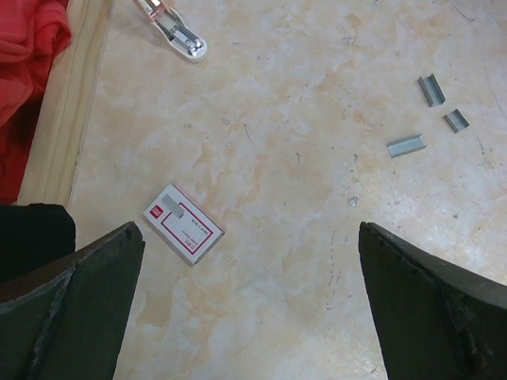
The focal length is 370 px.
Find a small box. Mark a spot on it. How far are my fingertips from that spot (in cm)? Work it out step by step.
Where the fingertips would meet: at (250, 232), depth: about 14.9 cm
Small box: at (173, 215), depth: about 33.4 cm
Forward = object depth - fingertip depth = 33.4 - 14.9 = 18.5 cm
Right of the fingertips: about -6.9 cm
Down from the fingertips: about 0.8 cm
Straight-line distance = sqrt(forward^2 + right^2 + down^2) = sqrt(18.5^2 + (-6.9)^2 + 0.8^2) = 19.8 cm
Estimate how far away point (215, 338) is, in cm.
31.4
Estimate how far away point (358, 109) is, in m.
0.360
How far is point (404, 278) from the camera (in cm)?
10.4
